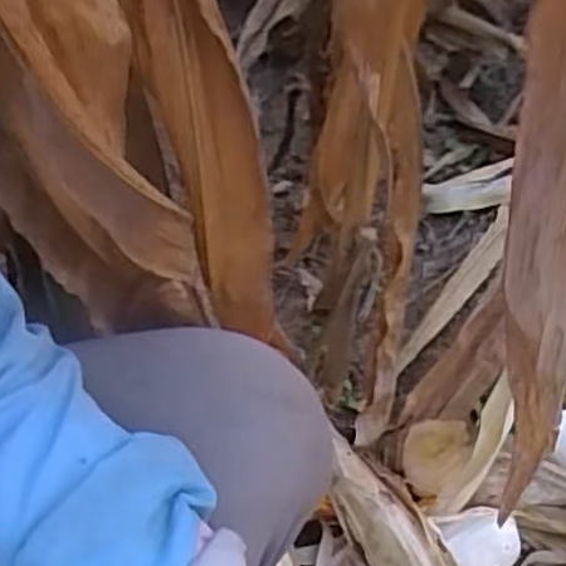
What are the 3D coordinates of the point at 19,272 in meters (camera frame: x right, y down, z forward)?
(-0.131, -0.003, 0.427)

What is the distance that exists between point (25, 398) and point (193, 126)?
0.463 feet

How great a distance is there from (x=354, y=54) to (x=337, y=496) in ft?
1.349

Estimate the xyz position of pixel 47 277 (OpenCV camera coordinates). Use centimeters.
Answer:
(-11.6, 0.0, 42.1)

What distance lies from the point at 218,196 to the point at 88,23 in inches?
7.38

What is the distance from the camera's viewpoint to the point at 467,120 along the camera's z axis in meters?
1.174

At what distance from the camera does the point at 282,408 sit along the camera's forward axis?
0.396m

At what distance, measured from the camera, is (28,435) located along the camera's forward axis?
0.328m

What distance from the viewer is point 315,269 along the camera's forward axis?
100.8 cm

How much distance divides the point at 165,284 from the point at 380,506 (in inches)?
13.42

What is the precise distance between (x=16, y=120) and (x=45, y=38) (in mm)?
111

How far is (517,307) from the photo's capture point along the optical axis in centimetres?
45.6

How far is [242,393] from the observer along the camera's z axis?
1.280 feet

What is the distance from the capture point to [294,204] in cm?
105.6

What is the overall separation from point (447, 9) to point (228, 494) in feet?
3.010

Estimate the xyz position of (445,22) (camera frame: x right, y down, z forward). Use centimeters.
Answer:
(21.6, -33.1, 116.6)

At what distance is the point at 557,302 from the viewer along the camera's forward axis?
1.472 ft

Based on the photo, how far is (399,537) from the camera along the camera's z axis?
0.676m
